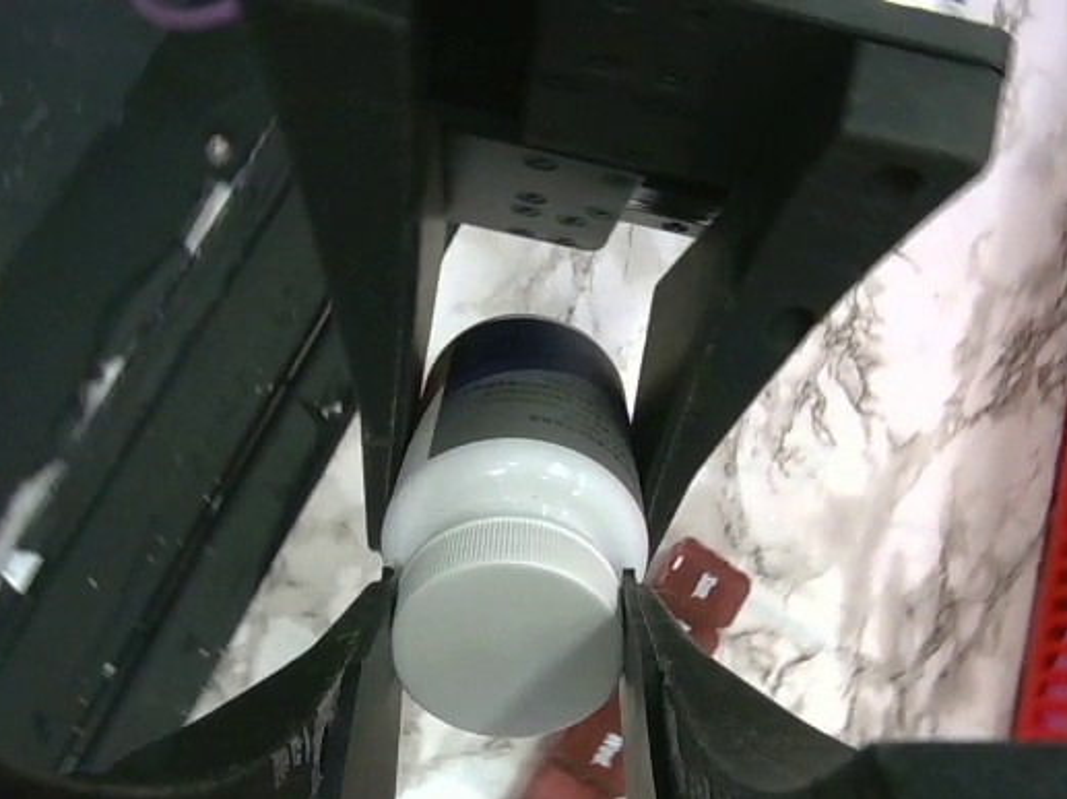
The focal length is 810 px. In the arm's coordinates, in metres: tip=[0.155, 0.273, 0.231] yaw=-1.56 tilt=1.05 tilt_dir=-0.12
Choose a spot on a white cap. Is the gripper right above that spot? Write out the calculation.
White cap: pixel (508, 603)
Going straight down, the gripper lands at: (515, 606)
Error right in the picture ≈ -0.004 m
Error up in the picture ≈ 0.000 m
Picture right, in the arm's axes = (cos(yaw), sin(yaw)) = (cos(-1.56), sin(-1.56)) = (0.011, -1.000)
Picture up, in the arm's axes = (-sin(yaw), cos(yaw)) = (1.000, 0.011)
Move = error right × picture right + error up × picture up = -0.004 × (0.011, -1.000) + 0.000 × (1.000, 0.011) = (0.000, 0.004) m
Goal = tip + move = (0.155, 0.273) + (0.000, 0.004) = (0.155, 0.277) m
Distance to move = √(0.000² + 0.004²) = 0.004 m
Lined up (within 0.02 m)? 0.004 < 0.02, so yes
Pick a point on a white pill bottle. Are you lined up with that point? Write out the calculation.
White pill bottle: pixel (512, 531)
Going straight down, the gripper lands at: (515, 606)
Error right in the picture ≈ -0.004 m
Error up in the picture ≈ 0.012 m
Picture right, in the arm's axes = (cos(yaw), sin(yaw)) = (cos(-1.56), sin(-1.56)) = (0.011, -1.000)
Picture up, in the arm's axes = (-sin(yaw), cos(yaw)) = (1.000, 0.011)
Move = error right × picture right + error up × picture up = -0.004 × (0.011, -1.000) + 0.012 × (1.000, 0.011) = (0.012, 0.004) m
Goal = tip + move = (0.155, 0.273) + (0.012, 0.004) = (0.167, 0.277) m
Distance to move = √(0.012² + 0.004²) = 0.013 m
Lined up (within 0.02 m)? 0.013 < 0.02, so yes
